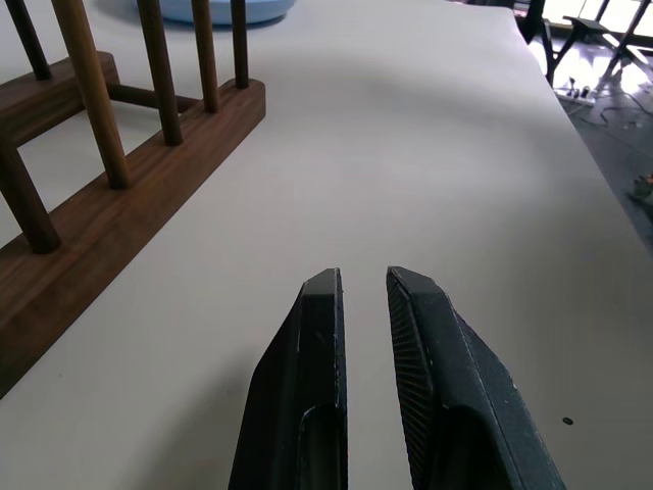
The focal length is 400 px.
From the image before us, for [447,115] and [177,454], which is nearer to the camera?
[177,454]

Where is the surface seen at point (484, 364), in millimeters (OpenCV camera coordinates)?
(26, 19, 66)

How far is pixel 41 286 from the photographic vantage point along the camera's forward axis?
0.130 metres

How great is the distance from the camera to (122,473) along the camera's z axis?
0.111 meters

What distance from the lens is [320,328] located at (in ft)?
0.237

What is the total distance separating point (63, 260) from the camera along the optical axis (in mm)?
139

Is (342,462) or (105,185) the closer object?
(342,462)

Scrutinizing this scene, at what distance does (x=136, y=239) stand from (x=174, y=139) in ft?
0.177

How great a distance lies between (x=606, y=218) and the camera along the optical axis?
22.0 centimetres

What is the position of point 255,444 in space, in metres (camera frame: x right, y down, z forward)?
(-0.010, 0.028, 0.057)

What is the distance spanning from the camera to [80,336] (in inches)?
5.70

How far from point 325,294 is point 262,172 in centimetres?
16.1

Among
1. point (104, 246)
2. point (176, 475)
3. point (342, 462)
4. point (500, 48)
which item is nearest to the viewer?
point (342, 462)

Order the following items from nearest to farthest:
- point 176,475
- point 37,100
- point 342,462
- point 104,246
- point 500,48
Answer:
point 342,462 → point 176,475 → point 104,246 → point 37,100 → point 500,48

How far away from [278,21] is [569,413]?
42.6 centimetres

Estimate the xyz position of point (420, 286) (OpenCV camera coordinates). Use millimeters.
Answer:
(19, 8, 83)

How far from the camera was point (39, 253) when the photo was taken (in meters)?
0.139

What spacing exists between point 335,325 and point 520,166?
229 millimetres

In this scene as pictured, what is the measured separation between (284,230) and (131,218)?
0.220 feet

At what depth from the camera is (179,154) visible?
192mm

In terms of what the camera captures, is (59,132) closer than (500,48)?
Yes

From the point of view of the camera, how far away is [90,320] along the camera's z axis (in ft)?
0.492
